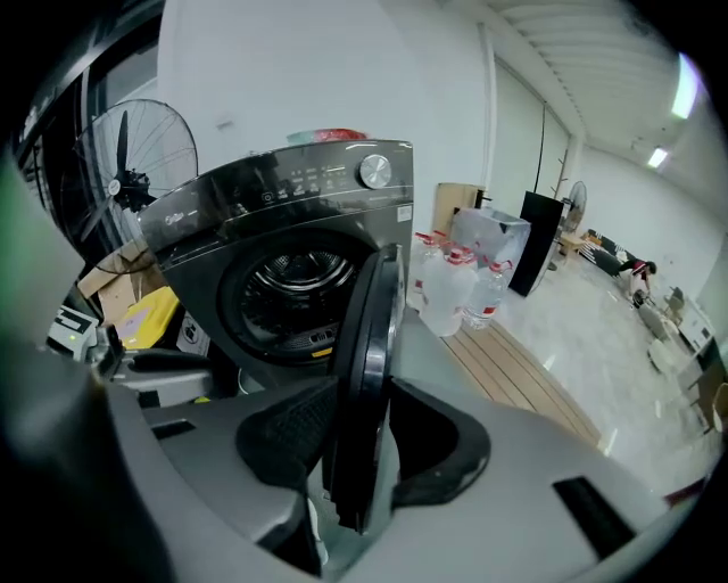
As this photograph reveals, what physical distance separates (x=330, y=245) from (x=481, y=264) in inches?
48.12

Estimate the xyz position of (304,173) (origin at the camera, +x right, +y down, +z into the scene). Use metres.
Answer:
(-0.101, -0.204, 0.247)

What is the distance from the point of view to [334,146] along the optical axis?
0.787 ft

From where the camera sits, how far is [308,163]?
241 mm

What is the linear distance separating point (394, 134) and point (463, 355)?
1.398m

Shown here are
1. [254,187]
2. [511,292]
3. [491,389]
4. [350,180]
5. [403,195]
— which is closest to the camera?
[254,187]

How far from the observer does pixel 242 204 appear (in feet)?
0.780

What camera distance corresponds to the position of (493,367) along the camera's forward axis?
83.0 centimetres

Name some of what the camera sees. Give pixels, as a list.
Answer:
- door (365, 330)

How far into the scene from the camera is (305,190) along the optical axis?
264 mm

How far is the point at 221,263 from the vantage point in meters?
0.281

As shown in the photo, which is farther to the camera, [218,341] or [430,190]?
[430,190]

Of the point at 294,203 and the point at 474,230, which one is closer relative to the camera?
the point at 294,203

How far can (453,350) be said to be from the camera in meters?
0.937

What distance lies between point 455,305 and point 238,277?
0.922m

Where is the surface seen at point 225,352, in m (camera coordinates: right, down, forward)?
(-0.409, 0.172, 0.413)

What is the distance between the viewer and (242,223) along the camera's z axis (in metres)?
0.256

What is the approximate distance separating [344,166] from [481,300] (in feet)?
3.600
